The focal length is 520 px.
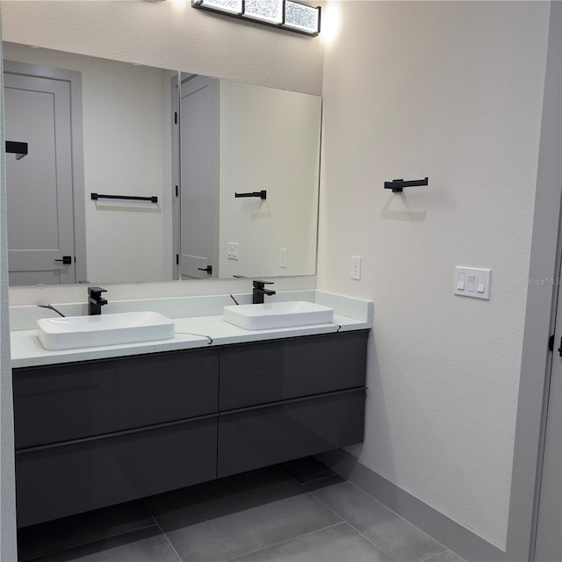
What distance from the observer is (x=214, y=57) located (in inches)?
96.3

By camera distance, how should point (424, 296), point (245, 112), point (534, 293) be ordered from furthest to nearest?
point (245, 112) → point (424, 296) → point (534, 293)

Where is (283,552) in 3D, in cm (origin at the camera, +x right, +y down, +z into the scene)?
(1, 107, 206)

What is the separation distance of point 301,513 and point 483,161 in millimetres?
1669

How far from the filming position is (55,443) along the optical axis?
1787 millimetres

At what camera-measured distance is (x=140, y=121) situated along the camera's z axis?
7.61ft

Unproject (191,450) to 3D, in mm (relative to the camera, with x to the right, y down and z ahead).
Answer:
(-349, 665, 2055)

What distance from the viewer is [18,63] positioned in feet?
6.65

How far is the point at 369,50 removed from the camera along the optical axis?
2398 mm

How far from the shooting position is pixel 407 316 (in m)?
2.26

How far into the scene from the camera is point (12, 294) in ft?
6.89

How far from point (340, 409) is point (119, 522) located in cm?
107

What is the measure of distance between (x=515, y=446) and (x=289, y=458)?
941mm

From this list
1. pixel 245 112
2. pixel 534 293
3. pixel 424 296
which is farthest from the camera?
pixel 245 112

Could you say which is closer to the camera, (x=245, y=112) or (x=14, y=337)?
(x=14, y=337)

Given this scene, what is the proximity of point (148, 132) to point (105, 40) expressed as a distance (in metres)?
0.40

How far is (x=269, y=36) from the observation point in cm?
258

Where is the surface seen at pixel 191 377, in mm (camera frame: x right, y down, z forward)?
(-344, 371, 2023)

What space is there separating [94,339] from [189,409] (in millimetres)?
456

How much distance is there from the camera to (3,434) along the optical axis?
2.90 ft

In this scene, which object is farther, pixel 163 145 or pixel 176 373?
pixel 163 145

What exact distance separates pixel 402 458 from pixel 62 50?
2234 millimetres

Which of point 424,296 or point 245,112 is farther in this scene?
point 245,112
